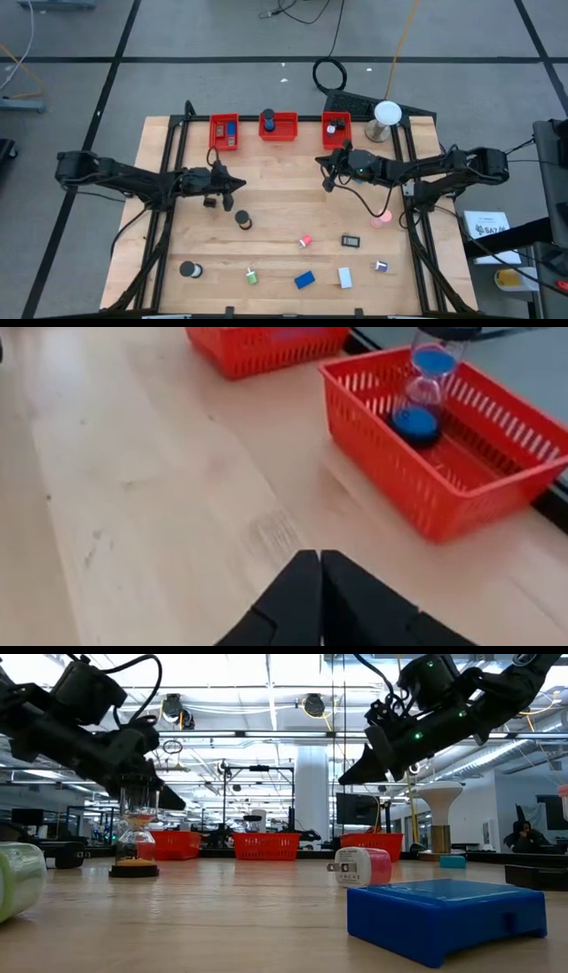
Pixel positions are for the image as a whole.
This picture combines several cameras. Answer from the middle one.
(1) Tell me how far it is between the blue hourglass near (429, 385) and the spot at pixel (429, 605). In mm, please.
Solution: Measured in 3D, the distance from the blue hourglass near (429, 385) to the spot at pixel (429, 605) is 164 millimetres.
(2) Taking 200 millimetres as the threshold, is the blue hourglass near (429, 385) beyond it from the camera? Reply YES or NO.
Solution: YES
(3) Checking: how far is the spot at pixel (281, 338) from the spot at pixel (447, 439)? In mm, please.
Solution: The real-world distance between the spot at pixel (281, 338) and the spot at pixel (447, 439) is approximately 165 millimetres.
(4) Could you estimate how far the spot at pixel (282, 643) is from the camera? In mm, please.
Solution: The estimated depth of the spot at pixel (282, 643) from the camera is 64 millimetres.
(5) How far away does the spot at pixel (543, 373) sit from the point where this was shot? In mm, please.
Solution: The spot at pixel (543, 373) lies at roughly 2222 millimetres from the camera.
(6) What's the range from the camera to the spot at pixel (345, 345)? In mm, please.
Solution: Seen from the camera, the spot at pixel (345, 345) lies at a depth of 478 millimetres.
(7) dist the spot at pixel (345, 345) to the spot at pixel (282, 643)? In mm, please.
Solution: Straight-line distance, the spot at pixel (345, 345) to the spot at pixel (282, 643): 449 millimetres.
